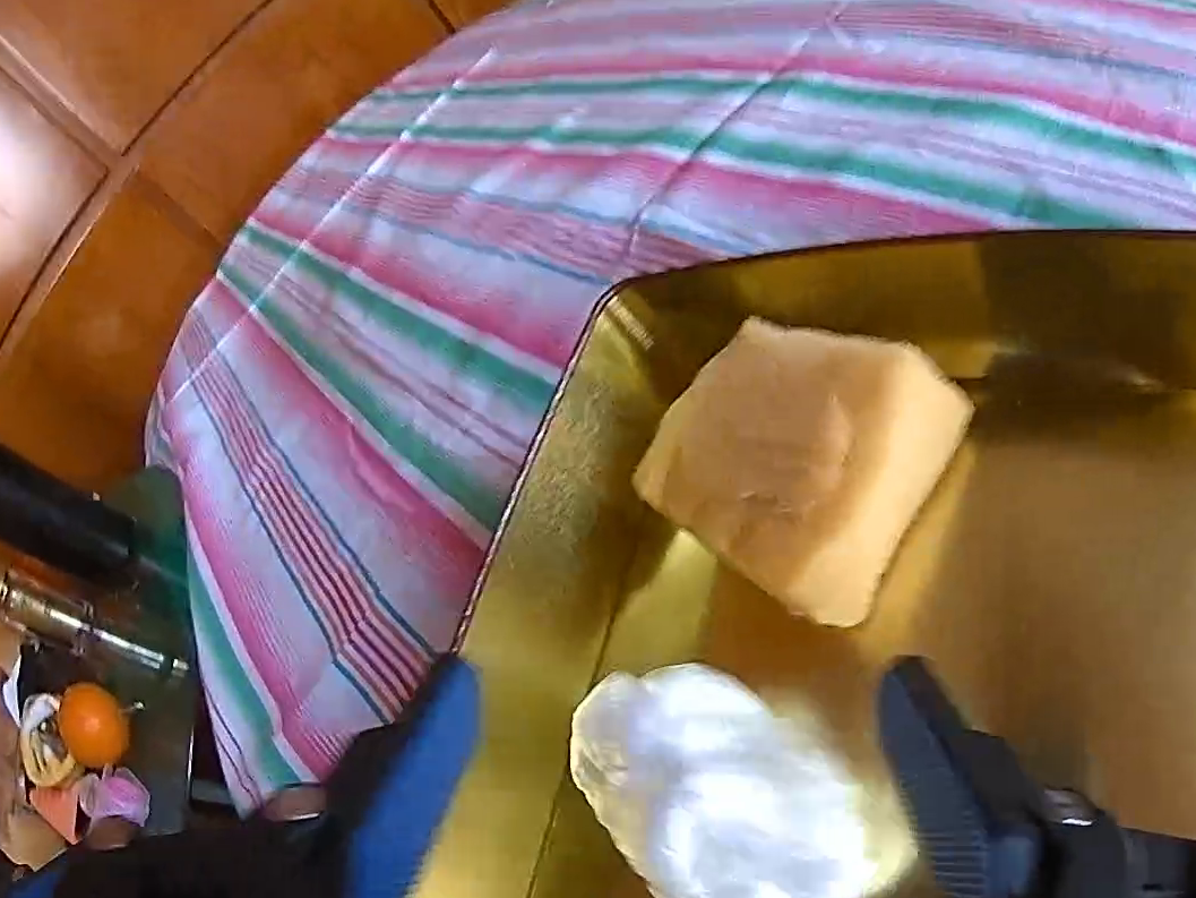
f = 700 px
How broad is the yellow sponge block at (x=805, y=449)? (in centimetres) 6.1
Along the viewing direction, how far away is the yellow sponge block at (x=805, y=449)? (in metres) 0.142
